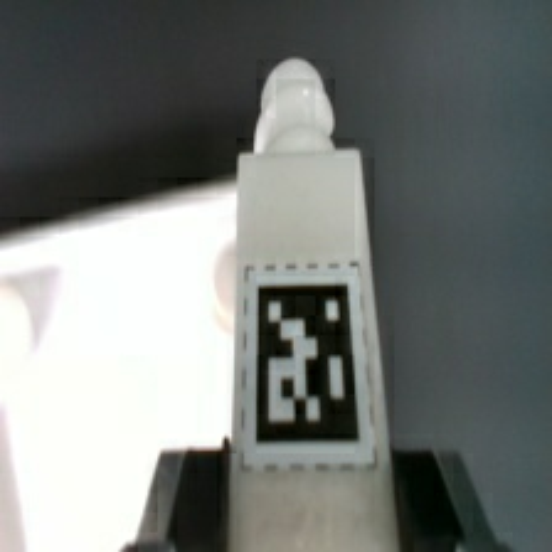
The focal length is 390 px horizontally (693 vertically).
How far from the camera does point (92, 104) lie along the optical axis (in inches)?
7.13

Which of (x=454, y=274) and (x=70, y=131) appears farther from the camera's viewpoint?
(x=454, y=274)

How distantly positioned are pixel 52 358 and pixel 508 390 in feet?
0.776

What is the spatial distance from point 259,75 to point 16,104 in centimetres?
11.2

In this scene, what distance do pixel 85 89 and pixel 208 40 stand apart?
58 mm

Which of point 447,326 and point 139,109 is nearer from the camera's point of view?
point 139,109

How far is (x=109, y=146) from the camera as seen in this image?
18.3cm

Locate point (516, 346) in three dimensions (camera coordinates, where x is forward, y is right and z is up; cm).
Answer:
(21.1, 12.7, -2.3)

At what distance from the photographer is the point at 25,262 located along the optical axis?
17.7cm

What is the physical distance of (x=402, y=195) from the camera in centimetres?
19.6

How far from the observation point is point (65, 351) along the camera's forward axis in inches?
7.48

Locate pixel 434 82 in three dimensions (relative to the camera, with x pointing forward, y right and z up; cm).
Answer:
(19.2, 7.6, 5.2)

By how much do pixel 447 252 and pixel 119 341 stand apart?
0.167m

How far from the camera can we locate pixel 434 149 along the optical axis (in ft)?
0.640

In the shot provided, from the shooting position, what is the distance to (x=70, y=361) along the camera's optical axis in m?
0.191

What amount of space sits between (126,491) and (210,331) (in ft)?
0.211

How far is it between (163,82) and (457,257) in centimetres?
15.4

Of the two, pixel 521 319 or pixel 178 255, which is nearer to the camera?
pixel 178 255

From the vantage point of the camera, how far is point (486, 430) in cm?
21.4

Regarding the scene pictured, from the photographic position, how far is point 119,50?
18.0cm

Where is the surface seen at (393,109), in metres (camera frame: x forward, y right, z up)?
(0.191, 0.056, 0.045)
